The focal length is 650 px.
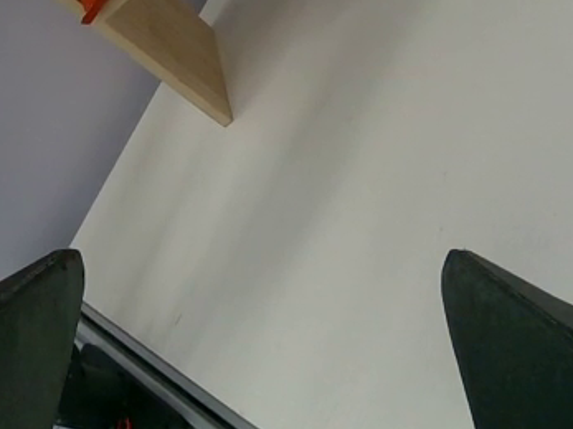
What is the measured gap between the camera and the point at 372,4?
70.2 cm

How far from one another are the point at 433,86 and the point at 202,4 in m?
0.493

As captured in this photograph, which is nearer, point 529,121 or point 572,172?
point 572,172

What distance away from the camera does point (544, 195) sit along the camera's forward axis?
0.488 metres

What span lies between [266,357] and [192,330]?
108 millimetres

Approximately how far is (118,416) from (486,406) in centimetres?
59.2

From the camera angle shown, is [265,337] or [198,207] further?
[198,207]

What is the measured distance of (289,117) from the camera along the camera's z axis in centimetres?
70.8

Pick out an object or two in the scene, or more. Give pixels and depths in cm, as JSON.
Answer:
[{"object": "shelf", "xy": [180, 48], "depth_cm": 76.2}]

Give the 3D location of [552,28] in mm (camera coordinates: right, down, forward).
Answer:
(225, -157, 543)

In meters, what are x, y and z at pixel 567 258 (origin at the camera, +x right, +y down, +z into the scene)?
(0.196, 0.030, 0.457)

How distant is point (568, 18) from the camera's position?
53.7 centimetres

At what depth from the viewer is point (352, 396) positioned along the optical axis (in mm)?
518

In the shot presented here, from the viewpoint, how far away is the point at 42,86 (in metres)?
0.846

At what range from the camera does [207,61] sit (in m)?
0.805

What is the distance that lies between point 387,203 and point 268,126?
206mm

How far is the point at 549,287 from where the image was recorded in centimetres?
45.8

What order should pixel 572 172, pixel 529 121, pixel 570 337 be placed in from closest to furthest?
pixel 570 337, pixel 572 172, pixel 529 121
